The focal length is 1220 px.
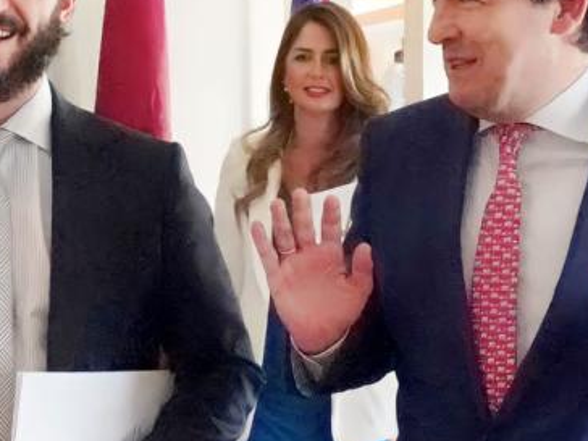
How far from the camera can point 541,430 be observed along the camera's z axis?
138 cm

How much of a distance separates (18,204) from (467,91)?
21.9 inches

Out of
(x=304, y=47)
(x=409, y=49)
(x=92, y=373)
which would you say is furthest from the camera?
(x=409, y=49)

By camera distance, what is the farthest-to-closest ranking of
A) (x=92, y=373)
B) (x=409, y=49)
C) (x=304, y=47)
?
1. (x=409, y=49)
2. (x=304, y=47)
3. (x=92, y=373)

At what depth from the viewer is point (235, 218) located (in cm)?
304

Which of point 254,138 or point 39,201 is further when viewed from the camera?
point 254,138

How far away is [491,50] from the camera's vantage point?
144 centimetres

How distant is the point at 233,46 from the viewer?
4.28m

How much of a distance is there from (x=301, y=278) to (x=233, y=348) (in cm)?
12

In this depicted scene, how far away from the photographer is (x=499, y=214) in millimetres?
1451

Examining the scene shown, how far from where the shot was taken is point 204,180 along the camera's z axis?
393cm

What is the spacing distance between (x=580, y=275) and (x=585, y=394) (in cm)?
13

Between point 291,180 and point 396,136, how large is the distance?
1.41 meters

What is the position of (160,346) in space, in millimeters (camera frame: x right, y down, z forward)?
(-170, 161, 1548)

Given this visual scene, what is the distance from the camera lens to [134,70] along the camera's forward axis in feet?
9.05

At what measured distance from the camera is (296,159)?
3010 millimetres

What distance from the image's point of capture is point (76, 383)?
1.37 meters

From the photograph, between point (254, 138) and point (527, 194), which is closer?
point (527, 194)

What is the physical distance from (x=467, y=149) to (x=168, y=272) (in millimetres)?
395

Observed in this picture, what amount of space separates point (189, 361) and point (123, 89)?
1.36m

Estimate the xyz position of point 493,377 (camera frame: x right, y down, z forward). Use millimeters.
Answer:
(231, 182, 1431)

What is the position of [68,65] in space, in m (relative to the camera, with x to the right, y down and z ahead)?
(-0.55, -0.38, 2.98)

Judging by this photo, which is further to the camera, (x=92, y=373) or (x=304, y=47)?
(x=304, y=47)
